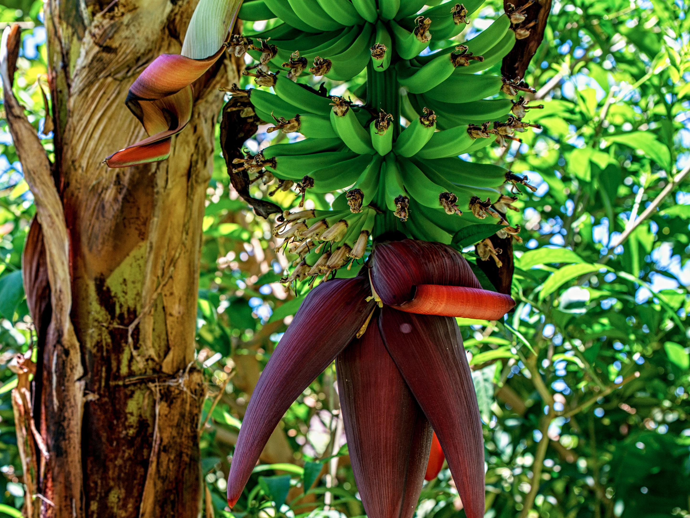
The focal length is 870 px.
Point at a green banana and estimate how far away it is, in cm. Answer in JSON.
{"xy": [469, 171], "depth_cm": 83.2}
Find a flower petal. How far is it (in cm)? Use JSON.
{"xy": [383, 437], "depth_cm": 69.5}
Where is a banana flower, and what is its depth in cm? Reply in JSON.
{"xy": [386, 379], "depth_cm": 70.9}
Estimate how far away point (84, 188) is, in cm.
102.1
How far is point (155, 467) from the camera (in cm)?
101.5
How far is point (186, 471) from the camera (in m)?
1.055
